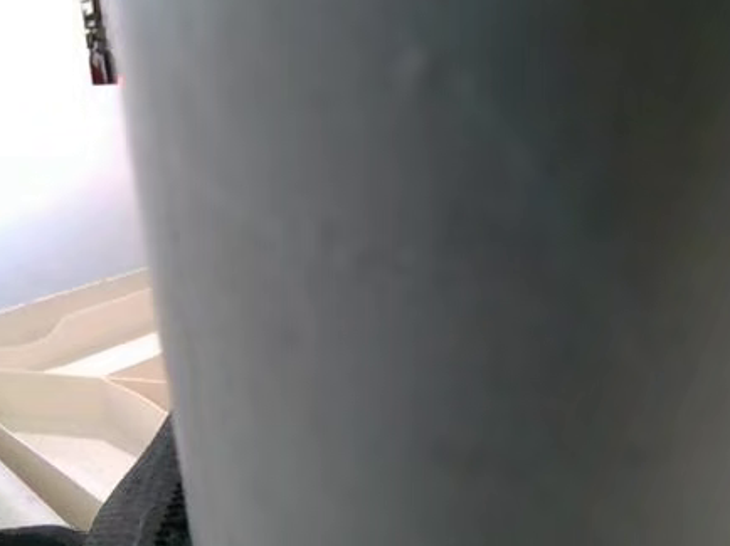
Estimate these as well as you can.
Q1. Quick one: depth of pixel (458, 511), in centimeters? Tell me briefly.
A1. Maybe 5.7 cm.

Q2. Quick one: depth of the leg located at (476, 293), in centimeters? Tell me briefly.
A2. Maybe 5.1 cm.

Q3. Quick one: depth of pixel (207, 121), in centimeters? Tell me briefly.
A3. Maybe 5.1 cm.

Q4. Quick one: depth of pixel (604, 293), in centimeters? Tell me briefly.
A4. Maybe 5.0 cm.

